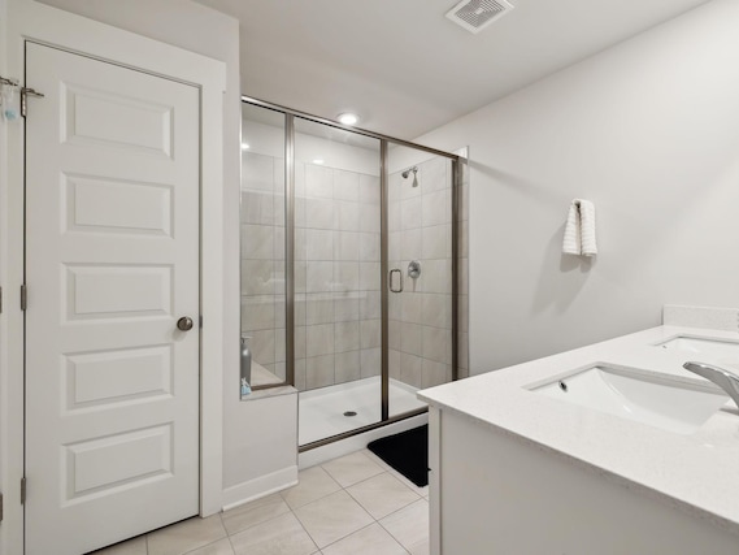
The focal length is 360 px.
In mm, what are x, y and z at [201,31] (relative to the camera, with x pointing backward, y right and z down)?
(-1744, -814, -1191)

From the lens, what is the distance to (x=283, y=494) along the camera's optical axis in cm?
189

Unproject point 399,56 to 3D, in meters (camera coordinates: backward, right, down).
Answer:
(-2.25, 0.18, -1.37)

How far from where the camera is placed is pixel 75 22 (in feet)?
4.65

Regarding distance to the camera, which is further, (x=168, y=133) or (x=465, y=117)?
(x=465, y=117)

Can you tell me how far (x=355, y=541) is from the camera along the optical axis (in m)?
1.56

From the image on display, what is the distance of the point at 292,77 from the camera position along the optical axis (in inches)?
97.4

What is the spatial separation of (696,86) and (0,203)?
3.10 metres

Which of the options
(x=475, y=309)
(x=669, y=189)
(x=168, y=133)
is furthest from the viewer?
(x=475, y=309)

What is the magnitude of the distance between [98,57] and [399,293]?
2379mm

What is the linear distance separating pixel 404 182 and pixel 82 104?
89.7 inches

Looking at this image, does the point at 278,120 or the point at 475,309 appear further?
the point at 475,309

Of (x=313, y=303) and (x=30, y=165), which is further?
(x=313, y=303)

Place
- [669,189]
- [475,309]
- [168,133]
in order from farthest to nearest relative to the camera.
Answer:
[475,309], [669,189], [168,133]

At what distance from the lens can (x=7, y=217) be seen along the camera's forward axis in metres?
1.30

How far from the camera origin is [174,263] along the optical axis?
63.5 inches

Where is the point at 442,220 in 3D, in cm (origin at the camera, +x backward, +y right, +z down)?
(-320, 64, -50)

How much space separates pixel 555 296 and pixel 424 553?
5.69 feet

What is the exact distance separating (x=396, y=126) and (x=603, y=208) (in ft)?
6.14

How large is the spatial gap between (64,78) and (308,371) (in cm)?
246

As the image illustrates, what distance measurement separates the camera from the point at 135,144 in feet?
5.00

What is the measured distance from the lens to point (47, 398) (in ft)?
4.52

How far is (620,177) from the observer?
84.3 inches
